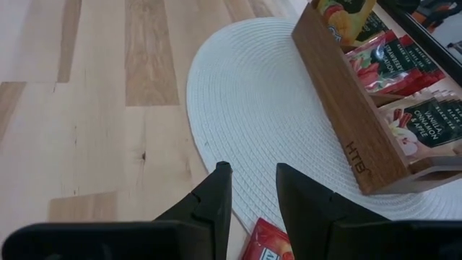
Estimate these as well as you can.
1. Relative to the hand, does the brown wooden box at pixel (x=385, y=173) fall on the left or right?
Right.
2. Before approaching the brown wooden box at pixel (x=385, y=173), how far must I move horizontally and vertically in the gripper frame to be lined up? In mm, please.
Right: 118 millimeters; down: 46 millimeters.
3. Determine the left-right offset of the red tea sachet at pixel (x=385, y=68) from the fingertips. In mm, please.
Right: 149 millimeters.
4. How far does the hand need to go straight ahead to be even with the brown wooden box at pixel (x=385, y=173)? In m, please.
0.07 meters.
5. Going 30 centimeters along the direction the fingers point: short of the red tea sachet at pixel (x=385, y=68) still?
No.
